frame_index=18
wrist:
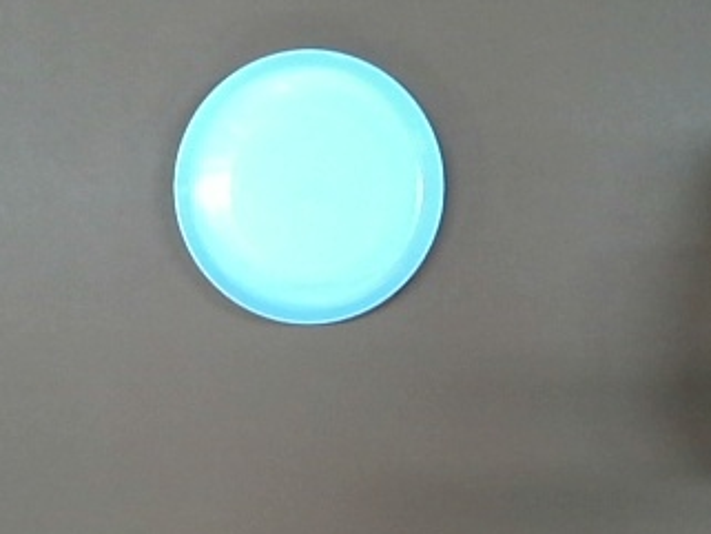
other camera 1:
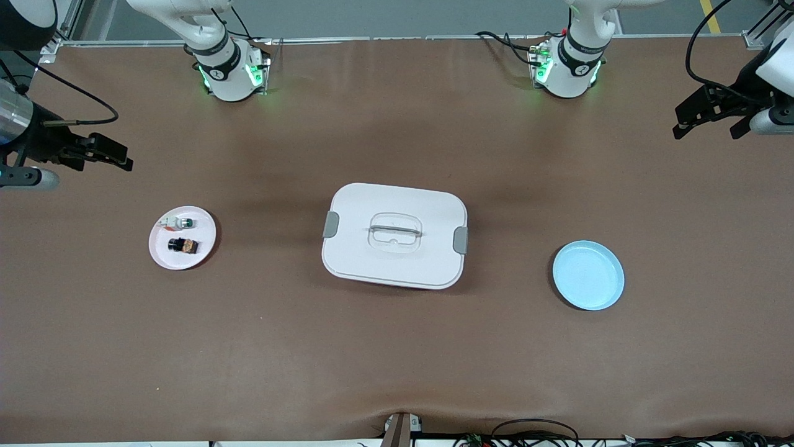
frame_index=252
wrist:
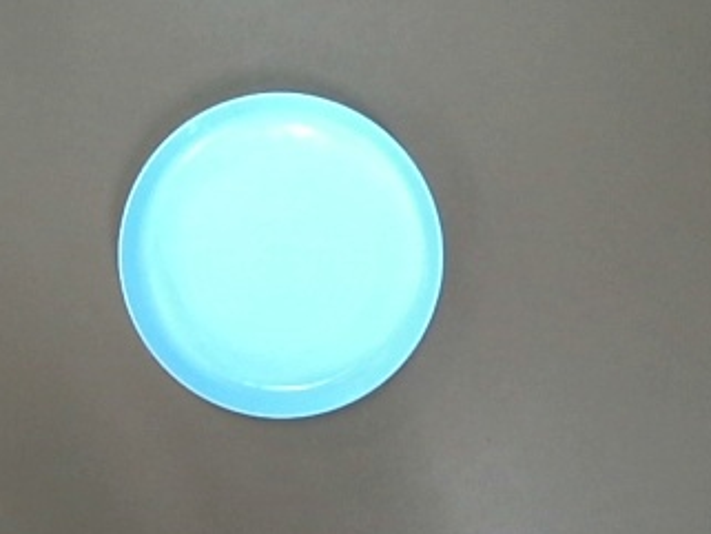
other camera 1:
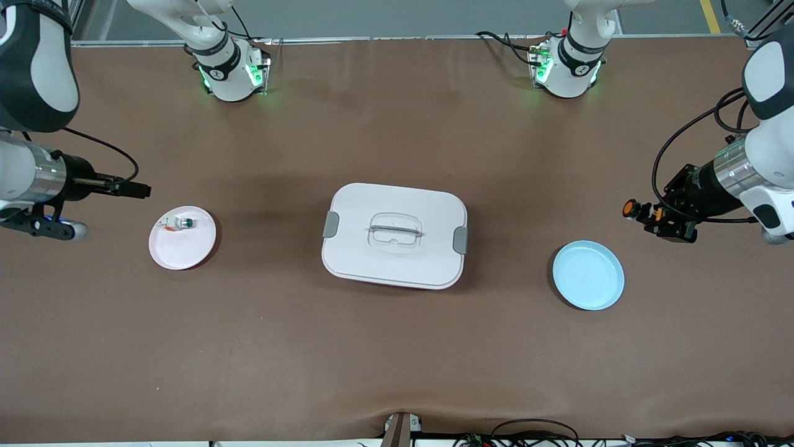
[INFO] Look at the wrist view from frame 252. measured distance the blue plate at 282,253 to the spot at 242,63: 10.9 centimetres
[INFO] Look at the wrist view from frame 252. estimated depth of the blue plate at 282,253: 50.8 centimetres
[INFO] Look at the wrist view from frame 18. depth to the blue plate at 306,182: 61.3 centimetres
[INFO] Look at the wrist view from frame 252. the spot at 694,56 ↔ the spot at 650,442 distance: 23.0 centimetres
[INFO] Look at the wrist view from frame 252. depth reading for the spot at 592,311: 52.8 centimetres
